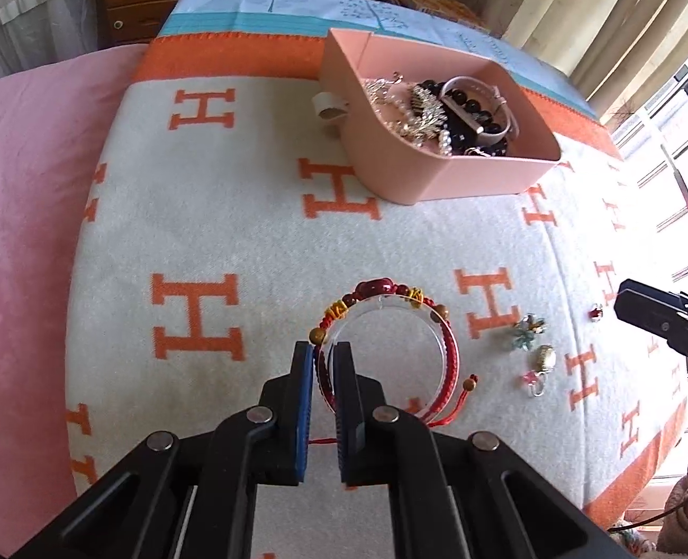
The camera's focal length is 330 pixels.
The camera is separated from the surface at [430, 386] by 168 millimetres.
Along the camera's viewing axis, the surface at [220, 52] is 217 millimetres out.
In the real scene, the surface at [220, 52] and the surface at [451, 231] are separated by 242 millimetres, point to point.
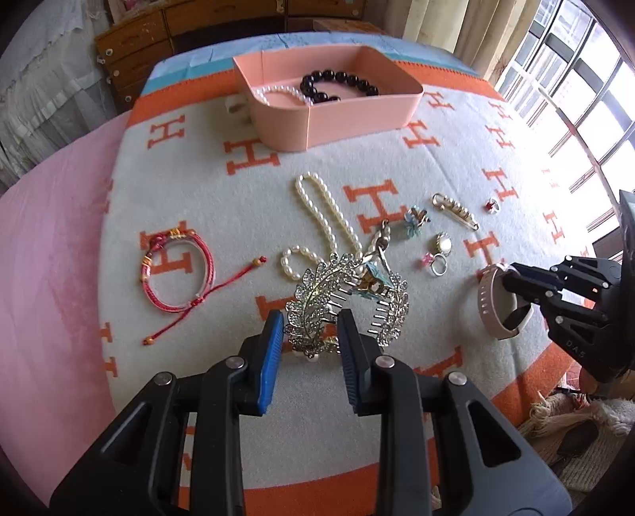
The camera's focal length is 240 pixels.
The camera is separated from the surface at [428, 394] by 61 millimetres.
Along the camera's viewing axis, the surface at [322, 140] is 206 millimetres out.
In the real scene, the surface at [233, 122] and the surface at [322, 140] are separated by 97 millimetres, point to point.
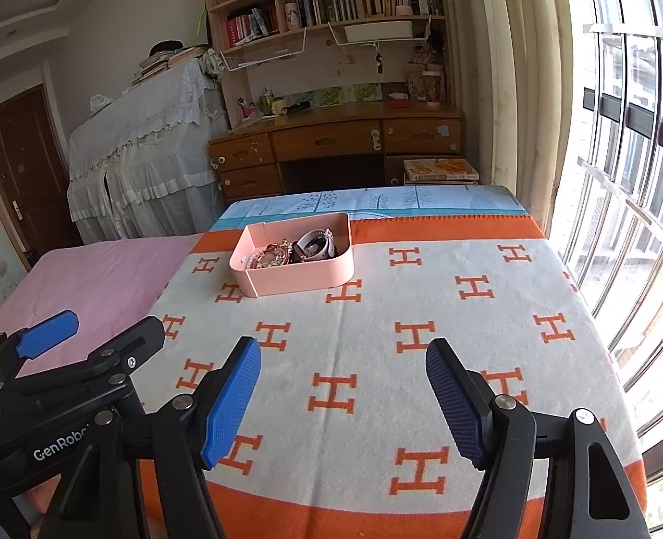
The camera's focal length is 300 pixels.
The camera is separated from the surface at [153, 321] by 136 millimetres.
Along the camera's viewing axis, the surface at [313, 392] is 285 millimetres out.
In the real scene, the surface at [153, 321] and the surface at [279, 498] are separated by 191 millimetres, point to point.
